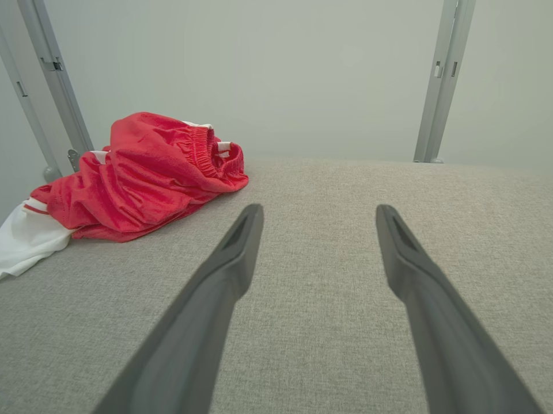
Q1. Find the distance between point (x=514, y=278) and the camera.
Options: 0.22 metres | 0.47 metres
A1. 0.22 metres

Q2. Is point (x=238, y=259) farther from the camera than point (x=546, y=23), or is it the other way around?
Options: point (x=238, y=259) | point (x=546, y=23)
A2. point (x=546, y=23)

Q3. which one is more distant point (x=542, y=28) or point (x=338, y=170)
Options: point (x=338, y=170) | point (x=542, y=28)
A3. point (x=542, y=28)

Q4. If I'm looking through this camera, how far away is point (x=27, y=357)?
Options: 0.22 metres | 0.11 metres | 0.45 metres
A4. 0.22 metres

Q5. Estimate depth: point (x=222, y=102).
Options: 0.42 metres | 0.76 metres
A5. 0.76 metres

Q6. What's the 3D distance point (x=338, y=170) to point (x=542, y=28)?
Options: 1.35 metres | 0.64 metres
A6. 0.64 metres

